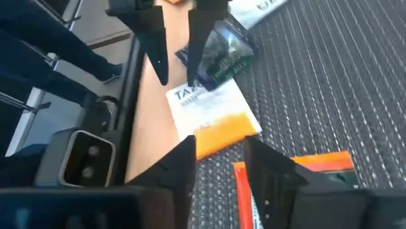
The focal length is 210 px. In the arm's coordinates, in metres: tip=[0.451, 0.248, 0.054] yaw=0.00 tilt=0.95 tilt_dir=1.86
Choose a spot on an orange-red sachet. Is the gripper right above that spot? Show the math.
Orange-red sachet: at (325, 163)
Spot straight below the gripper: (243, 174)
Gap right in the image ≈ 0.055 m
Gap up in the image ≈ 0.003 m
Image right, in the arm's axes = (cos(yaw), sin(yaw)) = (cos(0.00), sin(0.00)) = (1.000, 0.000)
Image up, in the arm's axes = (-sin(yaw), cos(yaw)) = (0.000, 1.000)
Move = gap right × image right + gap up × image up = 0.055 × (1.000, 0.000) + 0.003 × (0.000, 1.000) = (0.055, 0.003) m
Target = tip + move = (0.451, 0.248) + (0.055, 0.003) = (0.506, 0.251) m
Distance to move = √(0.055² + 0.003²) = 0.055 m
Lined up (within 0.02 m)? 0.055 ≥ 0.02, so no
